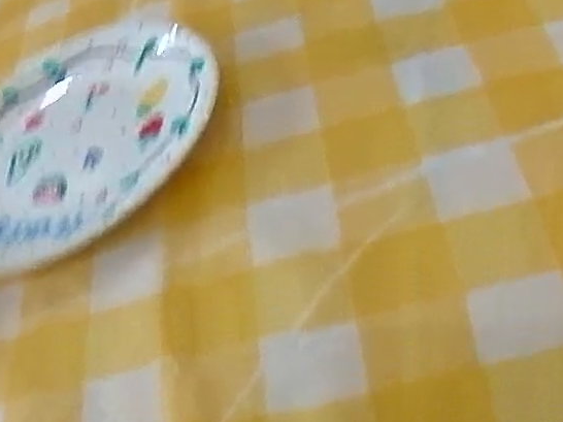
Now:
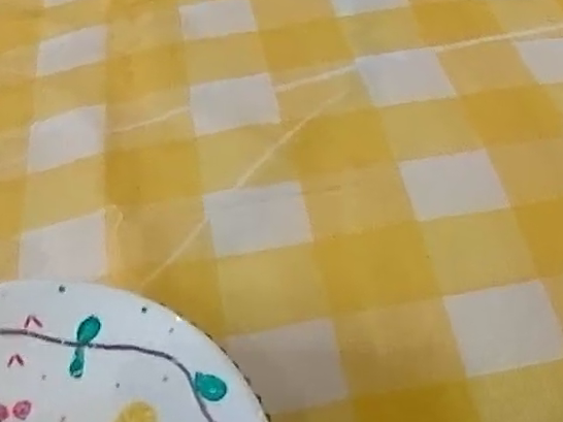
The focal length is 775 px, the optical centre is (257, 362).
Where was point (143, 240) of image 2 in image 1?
[199, 395]
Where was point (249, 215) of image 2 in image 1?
[304, 364]
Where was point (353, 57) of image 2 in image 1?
[419, 158]
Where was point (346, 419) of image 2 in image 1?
out of view
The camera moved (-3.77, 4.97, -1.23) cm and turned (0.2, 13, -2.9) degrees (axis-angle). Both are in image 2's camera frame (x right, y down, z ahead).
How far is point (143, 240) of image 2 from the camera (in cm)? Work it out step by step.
Match in image 1: (199, 395)
Lens distortion: small
Corrected for the turn = (199, 395) rotated by (-0.2, -13, 2.9) degrees = (14, 392)
Shift in y = 392 - 240 = 152 px
Pixels from centre = 392 - 362 = 30 px
Depth = (focal length × move down - pixels from centre × move ahead) / shift = (775 × 4.97 - 30 × (-1.23)) / 152 = (3851.75 - (-36.9)) / 152 = 3888.65 / 152 = 25.6 cm
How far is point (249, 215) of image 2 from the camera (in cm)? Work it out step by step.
Match in image 1: (304, 364)
Lens distortion: small
Corrected for the turn = (304, 364) rotated by (-0.2, -13, 2.9) degrees = (127, 365)
Shift in y = 365 - 215 = 150 px
Pixels from centre = 365 - 362 = 3 px
Depth = (focal length × move down - pixels from centre × move ahead) / shift = (775 × 4.97 - 3 × (-1.23)) / 150 = (3851.75 - (-3.69)) / 150 = 3855.44 / 150 = 25.7 cm
